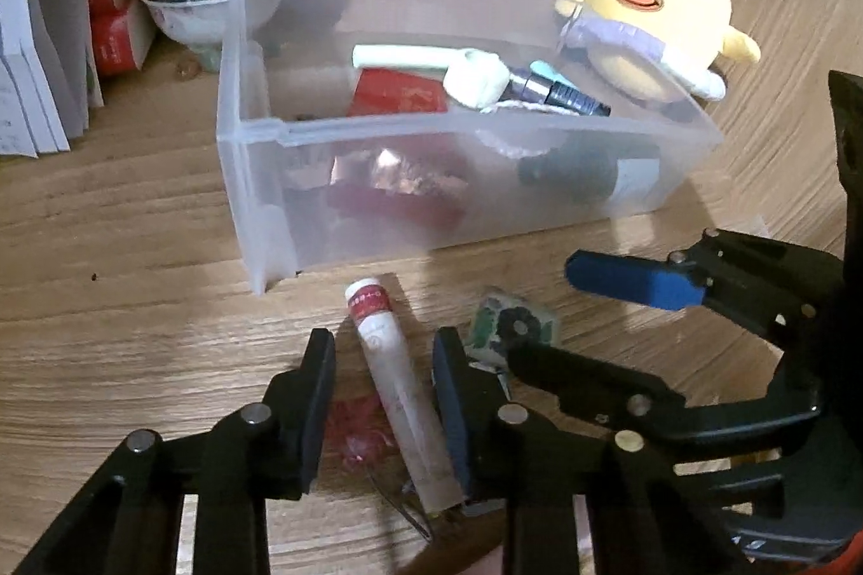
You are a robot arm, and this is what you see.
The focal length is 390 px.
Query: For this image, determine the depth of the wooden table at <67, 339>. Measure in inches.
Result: 4.5 inches
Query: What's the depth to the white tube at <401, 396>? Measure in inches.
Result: 4.6 inches
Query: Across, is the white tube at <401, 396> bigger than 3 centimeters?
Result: no
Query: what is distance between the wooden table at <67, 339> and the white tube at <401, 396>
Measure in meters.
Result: 0.132 meters
